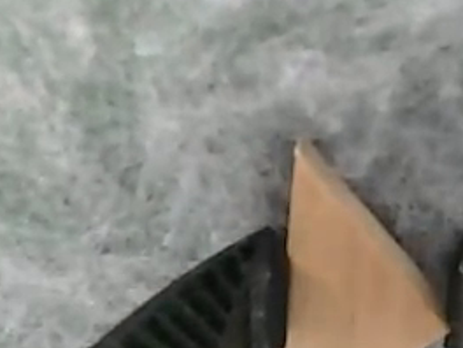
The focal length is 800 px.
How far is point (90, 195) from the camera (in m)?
0.115
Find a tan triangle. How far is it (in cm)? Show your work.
Position in the image: (341, 317)
Endpoints: (288, 289), (437, 302)
Size in the image = sqrt((437 - 288)^2 + (302 - 289)^2) = 150 px
Actual size: about 2.1 cm
Depth = focal length * actual size / size in the image = 800 * 2.1 / 150 = 11.2 cm
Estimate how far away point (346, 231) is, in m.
0.111
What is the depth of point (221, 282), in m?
0.107
